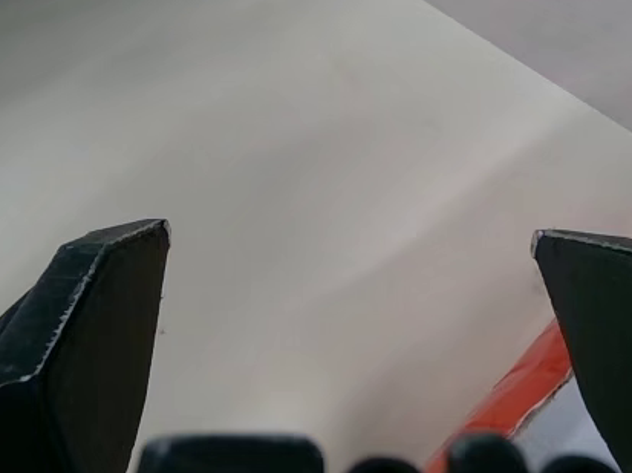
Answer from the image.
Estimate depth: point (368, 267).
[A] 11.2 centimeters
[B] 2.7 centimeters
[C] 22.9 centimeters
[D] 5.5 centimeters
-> C
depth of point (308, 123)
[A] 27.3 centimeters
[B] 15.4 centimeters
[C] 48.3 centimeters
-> A
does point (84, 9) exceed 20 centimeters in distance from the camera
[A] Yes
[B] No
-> A
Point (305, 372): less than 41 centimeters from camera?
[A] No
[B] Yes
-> B
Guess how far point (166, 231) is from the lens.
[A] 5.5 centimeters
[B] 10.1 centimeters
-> B
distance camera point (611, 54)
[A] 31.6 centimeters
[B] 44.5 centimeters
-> A
